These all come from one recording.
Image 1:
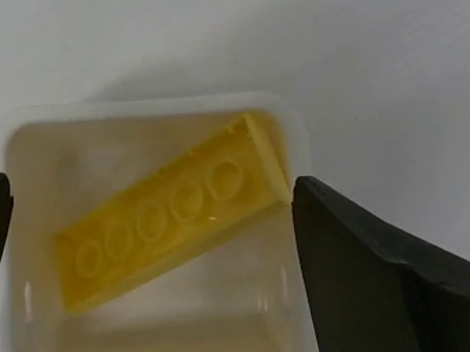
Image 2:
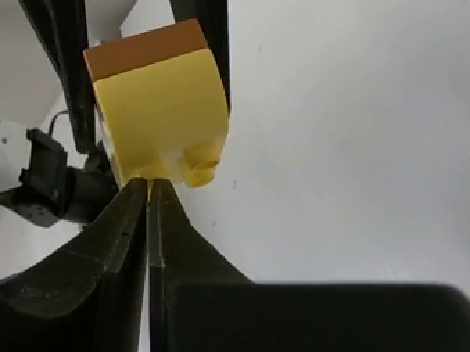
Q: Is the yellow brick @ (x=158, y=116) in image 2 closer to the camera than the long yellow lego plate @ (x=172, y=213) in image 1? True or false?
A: true
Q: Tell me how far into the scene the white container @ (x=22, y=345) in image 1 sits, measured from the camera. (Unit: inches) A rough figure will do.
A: 7 in
